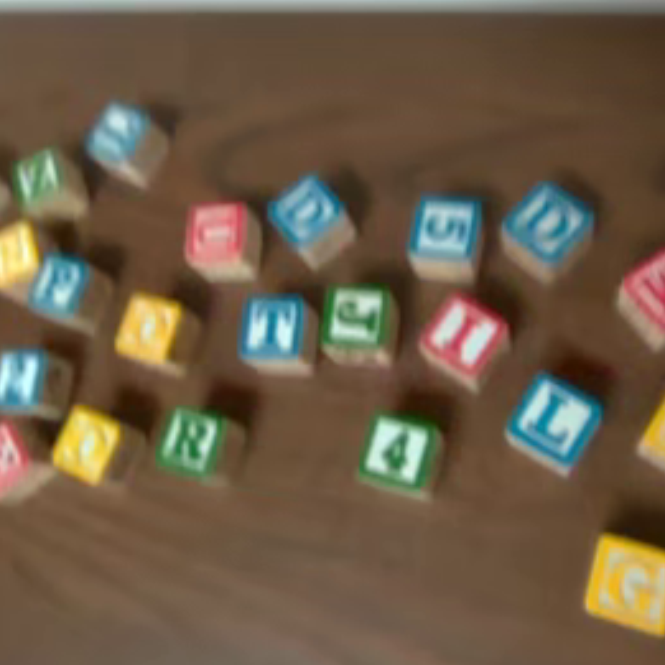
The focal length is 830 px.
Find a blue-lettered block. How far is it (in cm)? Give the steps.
Location: (556, 419)
Edge pixels: (535, 459), (570, 388)
Size in the image = sqrt((570 - 535)^2 + (459 - 388)^2) = 79 px
Actual size ≈ 3.3 cm
Depth = focal length * actual size / size in the image = 830 * 3.3 / 79 = 34.7 cm
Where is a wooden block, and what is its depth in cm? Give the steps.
Location: (635, 569)
Edge pixels: (621, 622), (644, 546)
Size in the image = sqrt((644 - 621)^2 + (622 - 546)^2) = 79 px
Actual size ≈ 3.0 cm
Depth = focal length * actual size / size in the image = 830 * 3.0 / 79 = 31.5 cm
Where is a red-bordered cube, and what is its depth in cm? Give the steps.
Location: (464, 335)
Edge pixels: (431, 319), (495, 361)
Size in the image = sqrt((495 - 431)^2 + (361 - 319)^2) = 77 px
Actual size ≈ 3.4 cm
Depth = focal length * actual size / size in the image = 830 * 3.4 / 77 = 36.6 cm
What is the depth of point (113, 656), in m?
0.402
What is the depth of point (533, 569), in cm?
35.9
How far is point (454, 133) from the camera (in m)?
0.436
